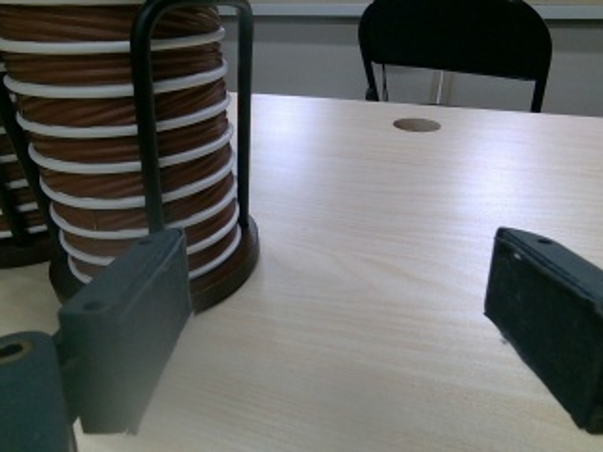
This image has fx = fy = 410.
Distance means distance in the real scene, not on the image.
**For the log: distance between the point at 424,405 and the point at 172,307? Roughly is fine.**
0.11 metres

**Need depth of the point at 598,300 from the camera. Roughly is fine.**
0.07 metres

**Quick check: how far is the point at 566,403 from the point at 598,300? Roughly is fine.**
0.02 metres

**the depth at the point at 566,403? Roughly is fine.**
0.07 metres

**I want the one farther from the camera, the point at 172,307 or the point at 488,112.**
the point at 488,112

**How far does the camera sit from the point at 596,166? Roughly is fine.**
0.33 metres

